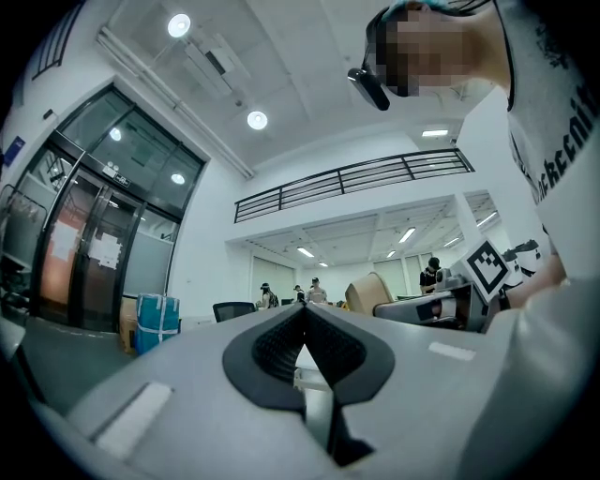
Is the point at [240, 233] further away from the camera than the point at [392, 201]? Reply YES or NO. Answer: YES
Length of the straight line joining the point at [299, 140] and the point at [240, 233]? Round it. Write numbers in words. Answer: Eleven feet
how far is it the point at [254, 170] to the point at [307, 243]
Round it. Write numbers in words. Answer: Ten feet
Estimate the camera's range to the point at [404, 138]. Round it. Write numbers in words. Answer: Nine feet
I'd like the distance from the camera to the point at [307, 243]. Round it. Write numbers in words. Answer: Fourteen feet
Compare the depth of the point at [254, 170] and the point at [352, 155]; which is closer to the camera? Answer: The point at [352, 155]
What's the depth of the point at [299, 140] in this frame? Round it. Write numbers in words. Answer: Thirteen feet
